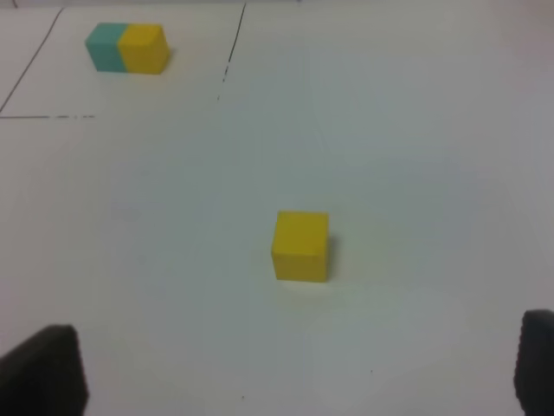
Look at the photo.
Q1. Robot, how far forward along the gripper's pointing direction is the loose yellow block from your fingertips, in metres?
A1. 0.246 m

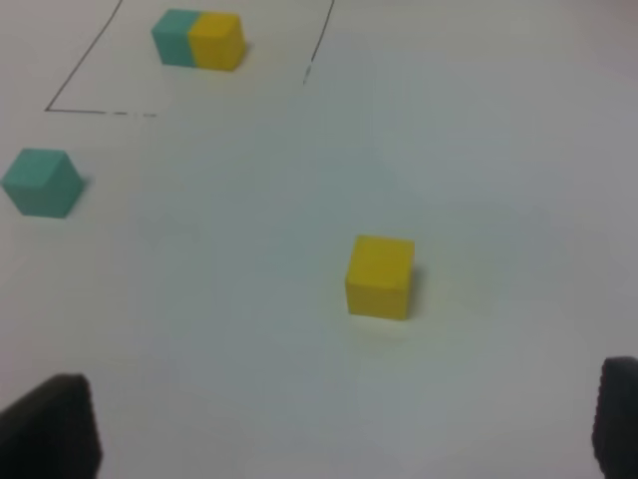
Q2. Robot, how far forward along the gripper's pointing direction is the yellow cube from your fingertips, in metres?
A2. 0.247 m

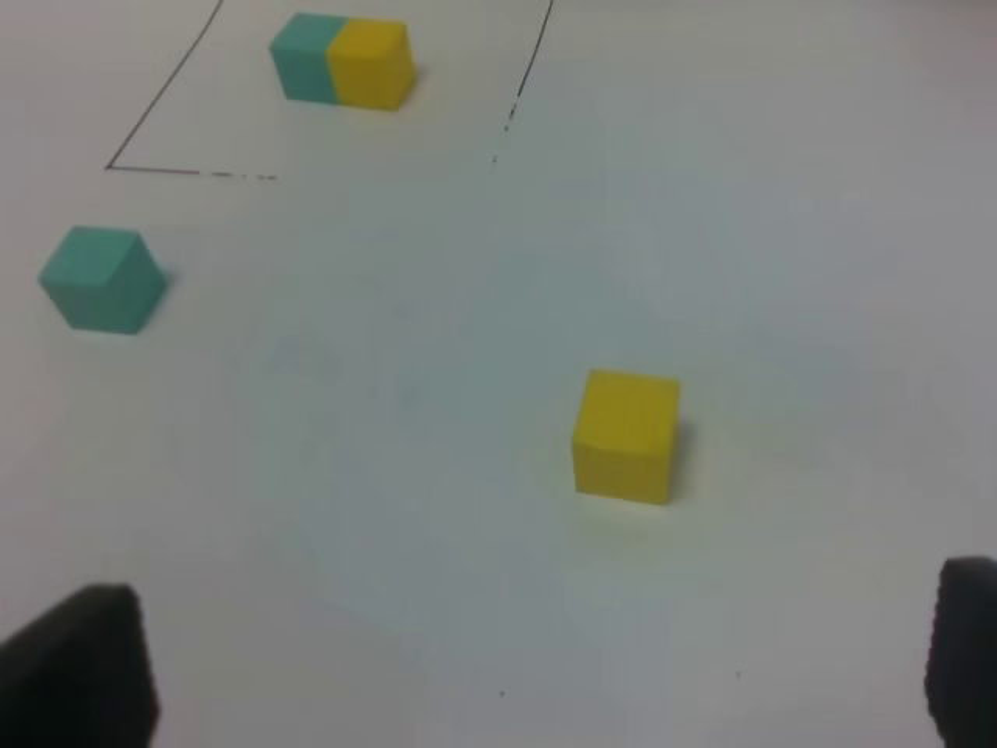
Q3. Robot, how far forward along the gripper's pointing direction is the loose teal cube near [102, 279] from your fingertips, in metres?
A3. 0.361 m

